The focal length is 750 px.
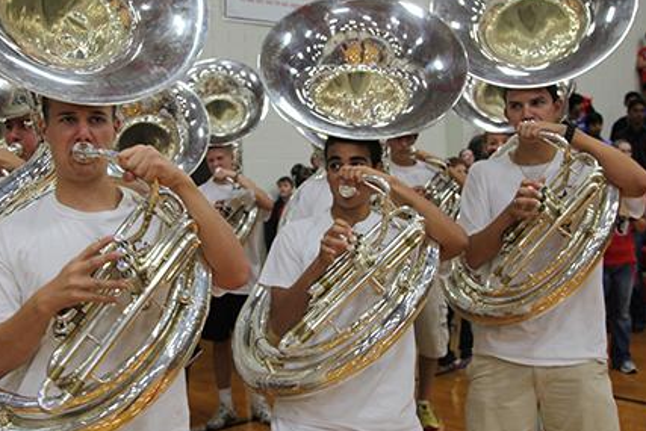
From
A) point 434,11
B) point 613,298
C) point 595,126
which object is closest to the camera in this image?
point 434,11

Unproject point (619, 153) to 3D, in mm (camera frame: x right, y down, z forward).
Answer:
(851, -179, 2224)

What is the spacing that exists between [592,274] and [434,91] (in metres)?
0.68

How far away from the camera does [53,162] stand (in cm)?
154

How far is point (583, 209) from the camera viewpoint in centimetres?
220

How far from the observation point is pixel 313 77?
7.49 ft

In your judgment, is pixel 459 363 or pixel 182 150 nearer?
pixel 182 150

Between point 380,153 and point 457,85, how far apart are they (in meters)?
0.32

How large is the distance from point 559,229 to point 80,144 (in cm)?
140

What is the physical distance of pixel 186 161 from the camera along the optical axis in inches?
110

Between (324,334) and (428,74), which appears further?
(428,74)

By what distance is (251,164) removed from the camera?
656 centimetres

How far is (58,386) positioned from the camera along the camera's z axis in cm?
131

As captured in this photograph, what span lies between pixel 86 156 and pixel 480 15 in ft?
5.47

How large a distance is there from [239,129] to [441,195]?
1.03 metres

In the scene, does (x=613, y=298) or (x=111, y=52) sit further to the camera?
(x=613, y=298)

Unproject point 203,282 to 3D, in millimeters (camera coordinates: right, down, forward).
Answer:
(-238, 132, 1483)

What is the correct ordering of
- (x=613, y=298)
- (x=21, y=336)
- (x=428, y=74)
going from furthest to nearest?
(x=613, y=298) > (x=428, y=74) > (x=21, y=336)

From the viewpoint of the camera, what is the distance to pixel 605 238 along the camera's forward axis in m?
2.18

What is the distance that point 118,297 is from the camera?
1.37 m

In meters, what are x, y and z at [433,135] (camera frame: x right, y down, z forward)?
(1.17, -0.85, 8.07)

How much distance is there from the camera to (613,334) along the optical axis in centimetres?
495

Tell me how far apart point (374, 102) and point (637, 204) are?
876mm
